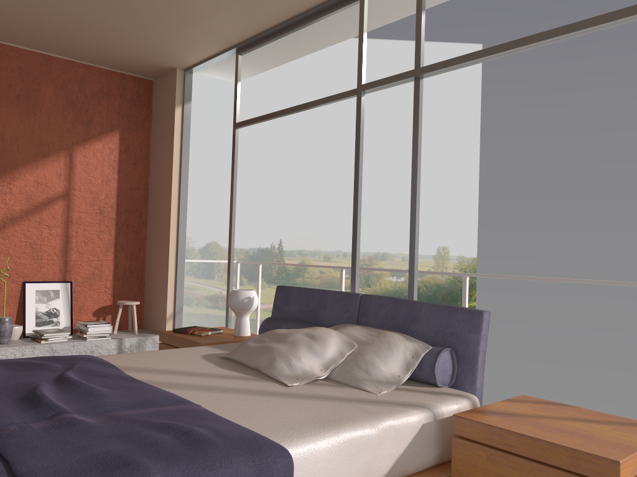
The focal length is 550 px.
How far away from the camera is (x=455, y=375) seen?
2.71 meters

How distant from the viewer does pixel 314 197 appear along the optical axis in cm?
2295

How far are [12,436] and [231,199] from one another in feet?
12.3

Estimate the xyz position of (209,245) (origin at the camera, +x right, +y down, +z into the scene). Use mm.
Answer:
(-4480, 270, 22765)

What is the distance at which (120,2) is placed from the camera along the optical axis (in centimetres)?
442

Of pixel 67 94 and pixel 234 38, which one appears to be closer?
pixel 234 38

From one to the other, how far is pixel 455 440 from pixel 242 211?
69.1ft

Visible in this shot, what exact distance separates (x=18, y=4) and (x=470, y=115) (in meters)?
21.0

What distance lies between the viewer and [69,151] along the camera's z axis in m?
5.79

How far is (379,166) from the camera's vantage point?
2309 centimetres

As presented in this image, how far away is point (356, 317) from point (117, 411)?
5.39 feet

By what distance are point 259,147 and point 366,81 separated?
528 centimetres

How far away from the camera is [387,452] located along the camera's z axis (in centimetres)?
209

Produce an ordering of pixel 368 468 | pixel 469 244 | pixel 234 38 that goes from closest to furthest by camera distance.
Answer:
pixel 368 468
pixel 234 38
pixel 469 244

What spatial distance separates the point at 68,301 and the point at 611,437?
5234 millimetres

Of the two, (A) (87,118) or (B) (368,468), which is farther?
(A) (87,118)

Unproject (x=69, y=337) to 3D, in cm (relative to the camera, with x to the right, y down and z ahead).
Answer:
(-241, 96, 534)

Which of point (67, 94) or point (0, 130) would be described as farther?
point (67, 94)

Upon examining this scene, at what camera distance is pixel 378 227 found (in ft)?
75.5

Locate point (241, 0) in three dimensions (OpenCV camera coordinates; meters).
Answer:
(-0.61, -1.87, 4.32)

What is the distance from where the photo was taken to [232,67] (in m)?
5.90

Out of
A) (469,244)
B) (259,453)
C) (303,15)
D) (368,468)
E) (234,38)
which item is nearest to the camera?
(259,453)

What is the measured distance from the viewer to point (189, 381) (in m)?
2.59
